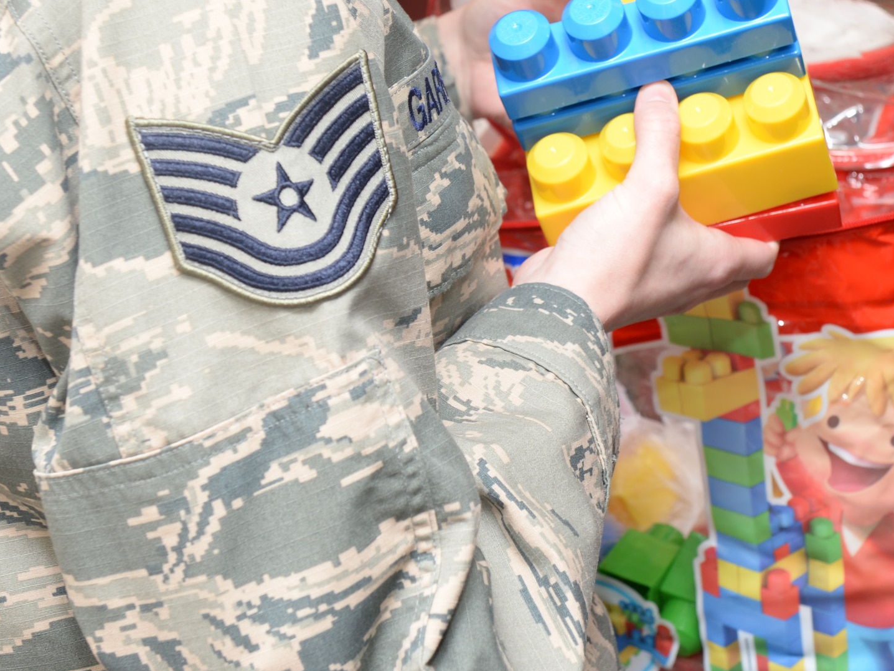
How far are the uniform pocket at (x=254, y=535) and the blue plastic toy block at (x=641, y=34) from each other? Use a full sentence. The blue plastic toy block at (x=641, y=34) lies at a distance from the uniform pocket at (x=254, y=535) of about 281 mm.
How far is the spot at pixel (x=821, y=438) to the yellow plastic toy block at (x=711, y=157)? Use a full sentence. Going straight from the spot at pixel (x=821, y=438) to the yellow plastic toy block at (x=711, y=157) covers 163 mm.
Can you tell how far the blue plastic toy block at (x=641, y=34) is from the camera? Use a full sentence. The camera sees the blue plastic toy block at (x=641, y=34) at a depth of 618 mm.
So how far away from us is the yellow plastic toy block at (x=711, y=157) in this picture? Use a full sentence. From the viewpoint of this photo, the yellow plastic toy block at (x=711, y=157) is 621 mm away.
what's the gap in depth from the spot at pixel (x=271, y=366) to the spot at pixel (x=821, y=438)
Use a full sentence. The extra depth of the spot at pixel (x=821, y=438) over the spot at pixel (x=271, y=366) is 245 mm.
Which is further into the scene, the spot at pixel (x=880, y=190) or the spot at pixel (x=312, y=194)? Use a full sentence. Of the spot at pixel (x=880, y=190) and the spot at pixel (x=312, y=194), the one with the larger depth is the spot at pixel (x=880, y=190).
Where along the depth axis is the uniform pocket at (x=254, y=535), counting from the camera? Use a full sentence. The photo places the uniform pocket at (x=254, y=535) at a depth of 456 mm.
